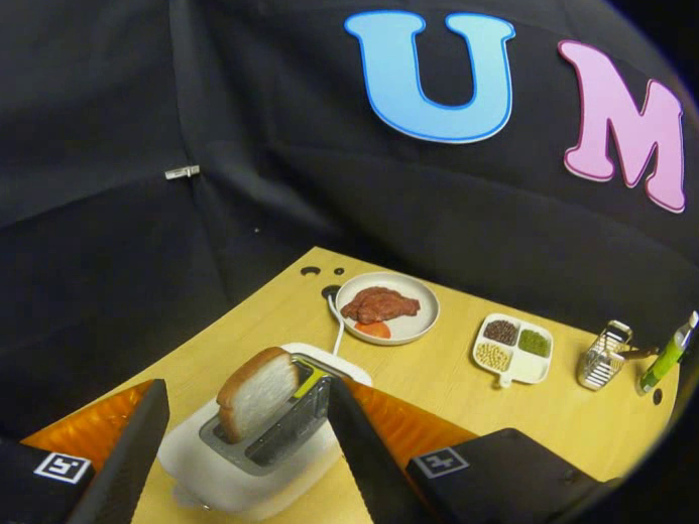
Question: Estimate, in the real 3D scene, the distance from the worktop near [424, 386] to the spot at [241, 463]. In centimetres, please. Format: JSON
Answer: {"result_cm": 34.0}

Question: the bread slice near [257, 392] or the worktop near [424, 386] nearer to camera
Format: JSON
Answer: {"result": "bread slice"}

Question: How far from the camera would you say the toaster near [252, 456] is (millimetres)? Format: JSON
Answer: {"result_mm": 217}

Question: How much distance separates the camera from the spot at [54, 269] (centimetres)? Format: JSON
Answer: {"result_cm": 53.0}

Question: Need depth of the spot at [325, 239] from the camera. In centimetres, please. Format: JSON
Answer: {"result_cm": 86.6}

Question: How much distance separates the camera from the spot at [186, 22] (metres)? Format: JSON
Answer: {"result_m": 0.569}

